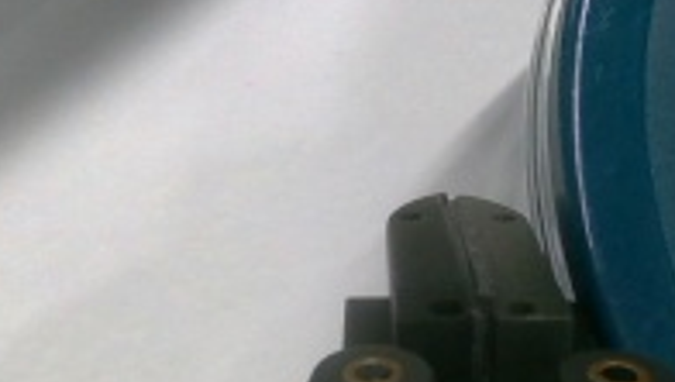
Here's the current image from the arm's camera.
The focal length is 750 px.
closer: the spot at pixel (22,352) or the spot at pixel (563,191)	spot at pixel (563,191)
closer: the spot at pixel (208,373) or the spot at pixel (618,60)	spot at pixel (618,60)
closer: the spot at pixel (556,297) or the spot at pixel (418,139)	spot at pixel (556,297)
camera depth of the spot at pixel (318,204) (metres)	0.151
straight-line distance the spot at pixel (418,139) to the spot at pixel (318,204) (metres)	0.025
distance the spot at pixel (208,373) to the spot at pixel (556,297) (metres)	0.076
